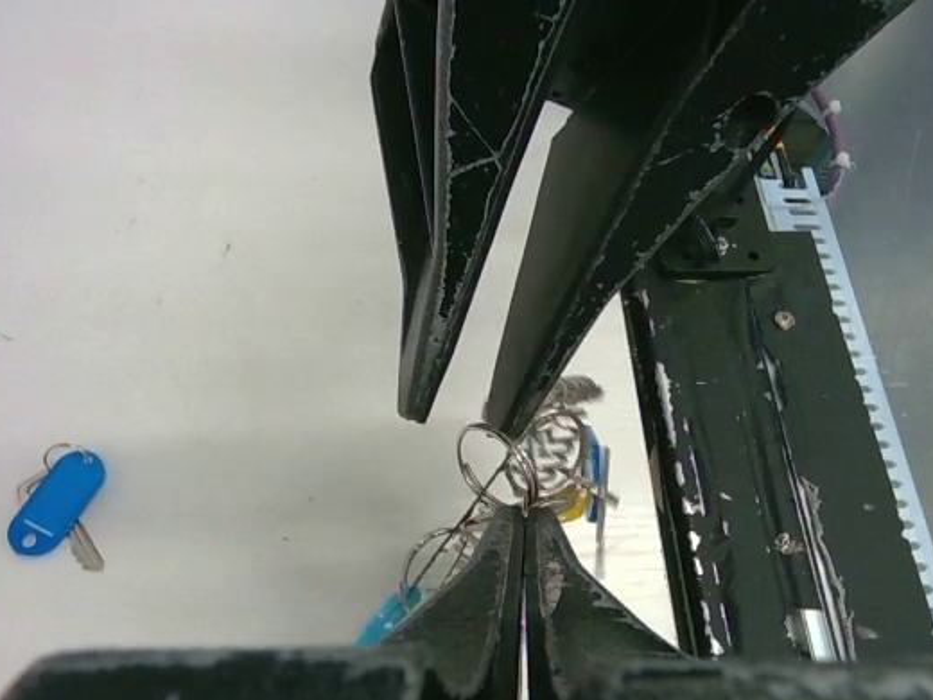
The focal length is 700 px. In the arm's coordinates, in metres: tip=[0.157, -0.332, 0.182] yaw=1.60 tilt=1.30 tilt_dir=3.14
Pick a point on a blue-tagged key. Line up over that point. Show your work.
Blue-tagged key: pixel (47, 516)
Spot straight below the gripper: (484, 631)
Gap right in the image ~ -0.184 m
Gap up in the image ~ 0.042 m
Image right, in the arm's axes = (cos(yaw), sin(yaw)) = (cos(1.60), sin(1.60)) = (-0.029, 1.000)
Image up, in the arm's axes = (-sin(yaw), cos(yaw)) = (-1.000, -0.029)
Move = gap right * image right + gap up * image up = -0.184 * (-0.029, 1.000) + 0.042 * (-1.000, -0.029) = (-0.037, -0.185) m
Target = tip + move = (0.157, -0.332) + (-0.037, -0.185) = (0.120, -0.517) m
Distance to move = sqrt((-0.037)**2 + (-0.185)**2) = 0.189 m
Lined up before the move (within 0.02 m)? 0.189 >= 0.02, so no
